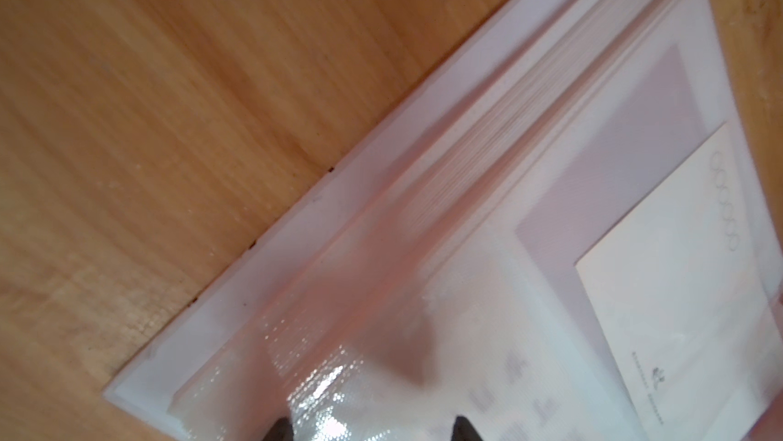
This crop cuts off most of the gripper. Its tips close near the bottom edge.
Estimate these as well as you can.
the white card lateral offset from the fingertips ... right 13.2 centimetres
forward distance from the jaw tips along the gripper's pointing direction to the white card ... 5.5 centimetres
